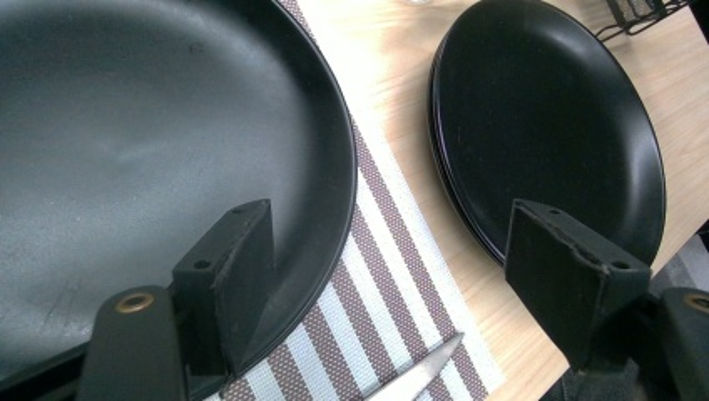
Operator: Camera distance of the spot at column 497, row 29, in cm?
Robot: 25.2 cm
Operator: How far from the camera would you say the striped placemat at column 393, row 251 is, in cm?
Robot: 21.1 cm
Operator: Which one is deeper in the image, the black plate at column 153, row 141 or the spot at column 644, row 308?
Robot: the black plate at column 153, row 141
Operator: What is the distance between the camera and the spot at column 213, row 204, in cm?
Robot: 17.0 cm
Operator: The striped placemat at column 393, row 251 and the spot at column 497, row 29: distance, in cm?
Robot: 17.3 cm
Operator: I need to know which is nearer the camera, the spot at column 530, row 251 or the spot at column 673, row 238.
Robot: the spot at column 530, row 251
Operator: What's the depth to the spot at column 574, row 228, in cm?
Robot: 8.3 cm
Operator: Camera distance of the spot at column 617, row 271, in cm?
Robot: 6.6 cm
